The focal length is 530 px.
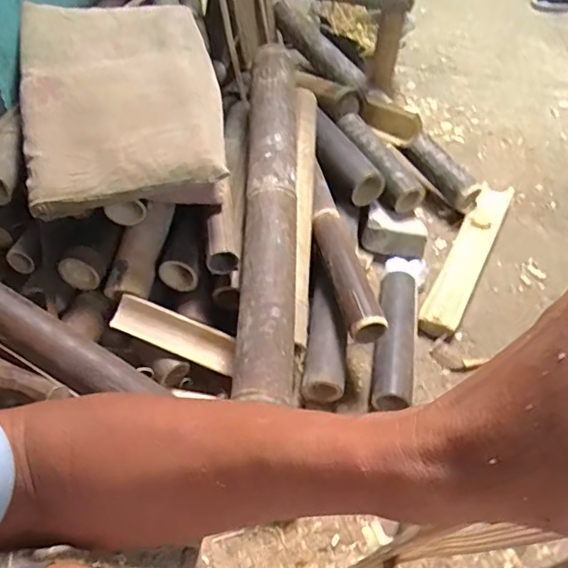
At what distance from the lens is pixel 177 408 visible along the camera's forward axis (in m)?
0.266

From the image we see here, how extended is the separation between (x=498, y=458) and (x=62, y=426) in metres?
0.211

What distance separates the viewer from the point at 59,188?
729mm

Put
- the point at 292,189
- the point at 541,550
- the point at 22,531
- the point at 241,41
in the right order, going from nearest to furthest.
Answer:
the point at 22,531, the point at 541,550, the point at 292,189, the point at 241,41

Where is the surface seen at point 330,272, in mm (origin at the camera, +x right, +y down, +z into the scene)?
(72, -16, 888)

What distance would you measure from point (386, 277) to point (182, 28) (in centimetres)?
55.0

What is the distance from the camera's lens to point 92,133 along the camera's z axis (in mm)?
764

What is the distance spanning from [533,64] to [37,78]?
1371mm

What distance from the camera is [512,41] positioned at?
5.622ft

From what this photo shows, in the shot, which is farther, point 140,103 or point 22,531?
point 140,103

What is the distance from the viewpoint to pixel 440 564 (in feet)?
2.320

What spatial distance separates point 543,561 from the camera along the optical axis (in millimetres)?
725

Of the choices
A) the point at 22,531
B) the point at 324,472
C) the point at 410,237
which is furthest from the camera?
the point at 410,237

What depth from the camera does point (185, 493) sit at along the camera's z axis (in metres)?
0.238

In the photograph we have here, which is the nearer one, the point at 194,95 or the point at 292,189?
the point at 194,95

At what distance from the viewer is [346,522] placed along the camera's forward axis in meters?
0.720

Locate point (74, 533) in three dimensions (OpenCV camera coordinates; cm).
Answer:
(-11.2, 13.3, 26.0)

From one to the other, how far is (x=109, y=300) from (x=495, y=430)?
752mm

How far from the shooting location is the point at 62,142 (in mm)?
756

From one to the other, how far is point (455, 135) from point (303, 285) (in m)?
0.727

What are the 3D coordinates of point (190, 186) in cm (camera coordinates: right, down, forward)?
(-14.0, -14.0, 78.4)

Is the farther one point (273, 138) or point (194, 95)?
point (273, 138)

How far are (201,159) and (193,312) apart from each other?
239 millimetres
